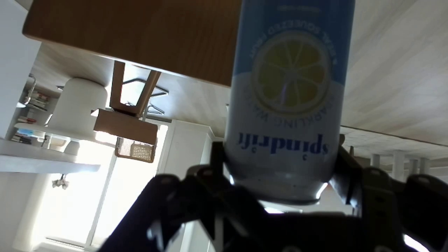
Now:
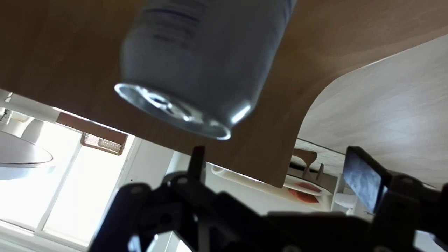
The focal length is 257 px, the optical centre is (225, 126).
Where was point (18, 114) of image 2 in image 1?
[56, 138]
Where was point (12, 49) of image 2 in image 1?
[74, 14]
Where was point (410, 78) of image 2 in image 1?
[426, 34]
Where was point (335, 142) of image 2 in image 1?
[361, 120]
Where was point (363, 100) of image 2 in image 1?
[382, 68]
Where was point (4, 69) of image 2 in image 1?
[70, 30]
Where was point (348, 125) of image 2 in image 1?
[372, 98]
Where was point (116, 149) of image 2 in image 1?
[147, 155]
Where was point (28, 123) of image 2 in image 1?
[66, 146]
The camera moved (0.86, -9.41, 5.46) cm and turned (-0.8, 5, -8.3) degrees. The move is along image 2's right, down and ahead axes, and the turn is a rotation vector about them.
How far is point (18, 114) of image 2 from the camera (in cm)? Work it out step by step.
Same point in image 1: (56, 138)
Lens distortion: small
Without the rotation = (56, 138) rotated by (0.8, -5, 8.3) degrees = (22, 107)
Disparity in y = 107 - 114 = -7 px, too small to triangulate
Depth by eye ≈ 362.3 cm
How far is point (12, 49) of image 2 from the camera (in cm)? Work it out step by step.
Same point in image 1: (74, 14)
Lens distortion: small
Without the rotation = (74, 14) rotated by (0.8, -5, 8.3) degrees = (61, -20)
Disparity in y = -20 - 49 = -69 px
Pixels from centre = -20 - 126 = -146 px
Depth = (focal length * move down - pixels from centre * move ahead) / disparity = (257 * (-9.41) - (-146) * 5.46) / (-69) = (-2418.37 - (-797.16)) / (-69) = -1621.21 / (-69) = 23.5 cm
